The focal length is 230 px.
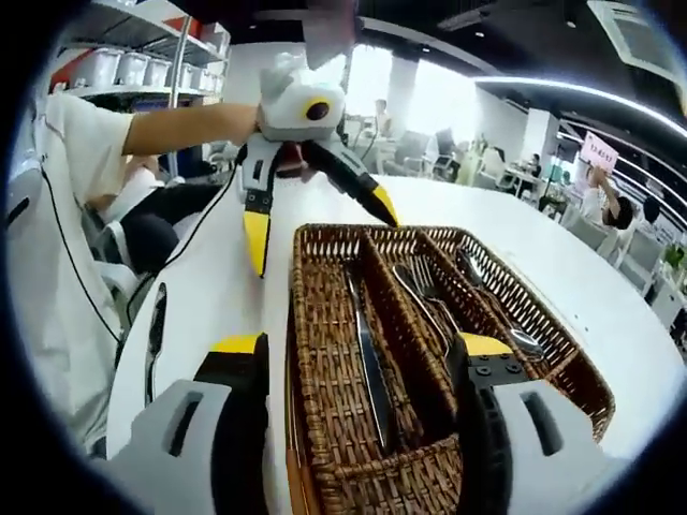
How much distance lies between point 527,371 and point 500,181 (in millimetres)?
3485

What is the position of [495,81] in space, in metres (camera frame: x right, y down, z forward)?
(2.838, -3.211, 3.111)

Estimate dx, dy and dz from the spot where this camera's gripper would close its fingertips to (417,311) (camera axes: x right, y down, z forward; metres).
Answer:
(0.055, 0.022, 0.103)

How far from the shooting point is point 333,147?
0.233 metres

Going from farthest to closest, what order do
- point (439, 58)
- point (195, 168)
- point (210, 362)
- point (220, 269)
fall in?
1. point (439, 58)
2. point (195, 168)
3. point (220, 269)
4. point (210, 362)

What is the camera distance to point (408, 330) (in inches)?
6.56

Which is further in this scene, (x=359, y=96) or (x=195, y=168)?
(x=359, y=96)

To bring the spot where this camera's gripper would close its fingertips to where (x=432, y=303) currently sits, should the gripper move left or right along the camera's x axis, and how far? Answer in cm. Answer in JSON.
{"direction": "right", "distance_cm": 7.6}

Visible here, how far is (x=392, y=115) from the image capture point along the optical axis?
3.509m

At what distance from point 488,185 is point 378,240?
133.16 inches

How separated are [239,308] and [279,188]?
37.5cm

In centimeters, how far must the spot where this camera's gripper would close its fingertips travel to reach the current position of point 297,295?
7.3

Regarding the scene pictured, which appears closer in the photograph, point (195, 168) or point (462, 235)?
point (462, 235)

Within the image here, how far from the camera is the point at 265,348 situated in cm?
10.0

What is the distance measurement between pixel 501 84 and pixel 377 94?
2872mm

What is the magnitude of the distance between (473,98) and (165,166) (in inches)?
202.02

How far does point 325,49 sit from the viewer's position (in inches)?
25.33

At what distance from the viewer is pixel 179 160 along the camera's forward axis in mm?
1965

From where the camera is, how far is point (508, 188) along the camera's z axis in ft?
9.386

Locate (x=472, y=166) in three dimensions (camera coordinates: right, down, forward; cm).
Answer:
(191.3, -118.3, 322.9)

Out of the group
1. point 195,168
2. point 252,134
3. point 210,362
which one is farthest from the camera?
point 195,168

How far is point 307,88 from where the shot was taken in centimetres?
16.4

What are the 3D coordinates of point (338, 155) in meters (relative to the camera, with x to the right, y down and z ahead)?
(-0.017, -0.091, 0.233)

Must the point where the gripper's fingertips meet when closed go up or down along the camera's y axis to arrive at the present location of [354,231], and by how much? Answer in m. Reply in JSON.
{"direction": "up", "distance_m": 0.066}

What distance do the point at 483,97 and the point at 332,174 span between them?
5.138 meters

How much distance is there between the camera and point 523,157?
154.95 inches

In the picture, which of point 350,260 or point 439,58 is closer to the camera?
point 350,260
